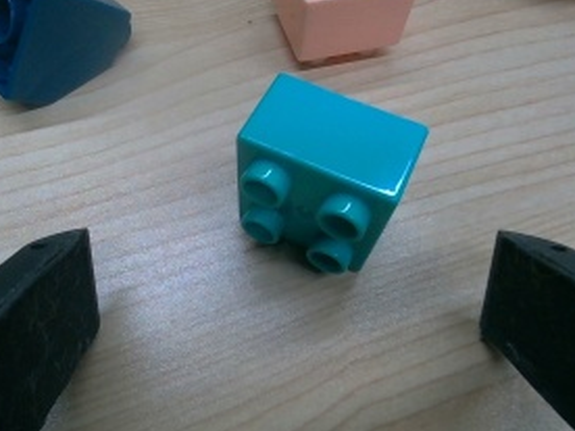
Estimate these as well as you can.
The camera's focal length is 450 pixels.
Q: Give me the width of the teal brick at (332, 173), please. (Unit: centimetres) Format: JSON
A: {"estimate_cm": 3.1}
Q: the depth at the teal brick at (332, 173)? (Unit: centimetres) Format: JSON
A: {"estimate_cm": 8.1}
